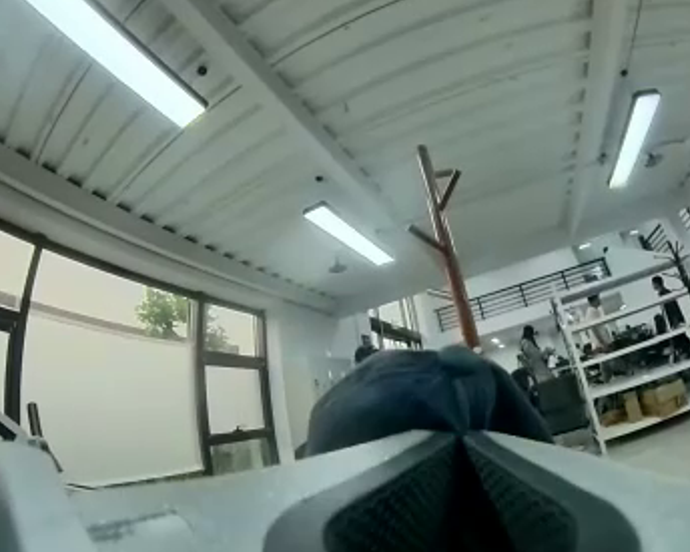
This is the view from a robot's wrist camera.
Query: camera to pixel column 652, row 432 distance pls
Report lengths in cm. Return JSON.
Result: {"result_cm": 176.4}
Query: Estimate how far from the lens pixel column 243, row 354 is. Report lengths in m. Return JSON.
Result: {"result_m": 3.667}
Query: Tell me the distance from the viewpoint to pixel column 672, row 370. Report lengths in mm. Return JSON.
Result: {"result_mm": 1791}
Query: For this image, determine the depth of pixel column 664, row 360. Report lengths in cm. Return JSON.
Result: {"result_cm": 219.7}
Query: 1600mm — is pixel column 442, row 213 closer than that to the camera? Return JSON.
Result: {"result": true}
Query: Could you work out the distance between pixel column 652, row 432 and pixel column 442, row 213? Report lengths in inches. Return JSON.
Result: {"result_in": 135.6}
